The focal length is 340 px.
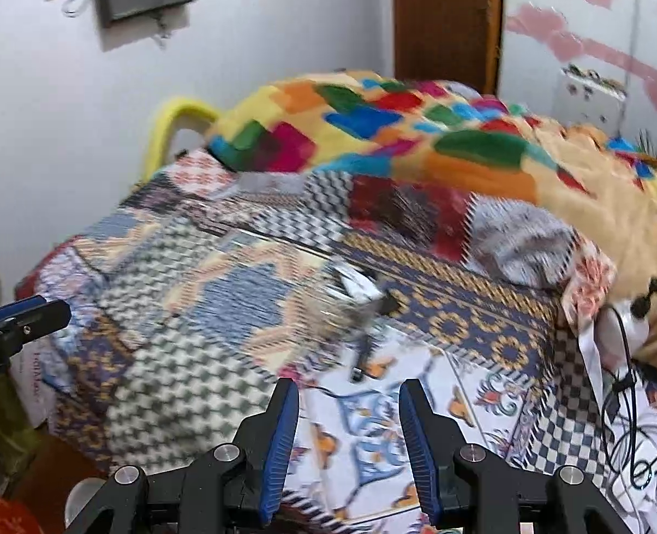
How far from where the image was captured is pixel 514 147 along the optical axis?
48.3cm

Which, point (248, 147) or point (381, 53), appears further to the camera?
point (381, 53)

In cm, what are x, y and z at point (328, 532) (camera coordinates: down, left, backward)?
(20.8, 0.3, -20.6)

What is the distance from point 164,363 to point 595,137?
126.9 cm

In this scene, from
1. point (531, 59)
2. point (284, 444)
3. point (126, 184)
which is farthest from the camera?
point (531, 59)

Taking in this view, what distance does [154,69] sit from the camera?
106.8 cm

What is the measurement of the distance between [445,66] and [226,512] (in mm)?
2916

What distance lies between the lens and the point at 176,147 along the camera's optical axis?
4.367ft

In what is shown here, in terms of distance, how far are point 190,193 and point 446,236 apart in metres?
0.58

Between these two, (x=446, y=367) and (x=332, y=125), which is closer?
(x=446, y=367)

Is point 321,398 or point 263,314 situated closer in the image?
point 321,398

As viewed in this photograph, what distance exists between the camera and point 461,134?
0.52 metres

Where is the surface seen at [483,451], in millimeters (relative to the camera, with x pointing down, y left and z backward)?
(46, -39, -69)

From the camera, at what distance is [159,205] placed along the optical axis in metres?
0.62

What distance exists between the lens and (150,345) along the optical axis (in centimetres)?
36.3

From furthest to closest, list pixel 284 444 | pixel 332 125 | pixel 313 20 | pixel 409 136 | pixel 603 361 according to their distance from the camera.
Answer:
pixel 313 20 > pixel 332 125 > pixel 409 136 > pixel 603 361 > pixel 284 444

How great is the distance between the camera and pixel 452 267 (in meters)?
0.40

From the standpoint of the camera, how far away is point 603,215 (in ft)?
1.27

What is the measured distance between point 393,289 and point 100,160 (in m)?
1.24

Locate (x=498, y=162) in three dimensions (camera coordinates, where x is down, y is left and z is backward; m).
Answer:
(-0.175, -0.268, -0.474)

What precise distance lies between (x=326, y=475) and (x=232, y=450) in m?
0.21

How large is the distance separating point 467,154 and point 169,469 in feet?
1.97

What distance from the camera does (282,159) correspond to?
705 millimetres
